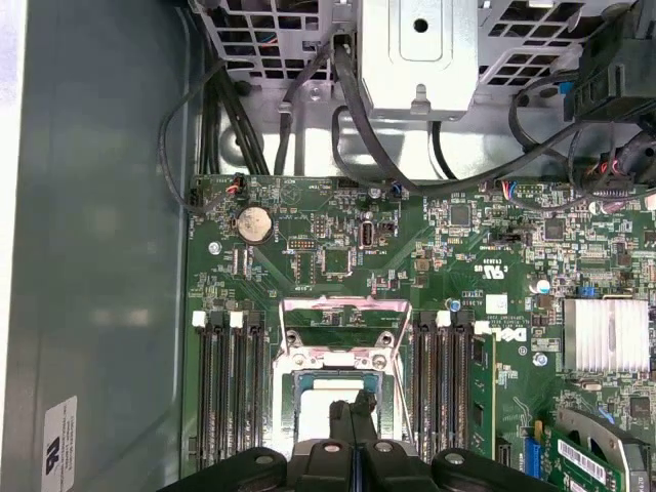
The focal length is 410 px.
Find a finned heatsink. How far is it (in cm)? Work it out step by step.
Pixel: (607, 332)
Endpoints: (564, 335), (648, 335)
Span in pixels = 648 - 564 = 84 px
Real span ≈ 4.9 cm
Depth = focal length × real span / span in pixels = 410 × 4.9 / 84 = 23.9 cm
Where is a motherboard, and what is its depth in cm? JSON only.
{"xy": [484, 315], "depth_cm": 24.5}
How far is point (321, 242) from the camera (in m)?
0.245
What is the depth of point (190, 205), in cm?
22.3
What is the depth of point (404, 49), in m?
0.167
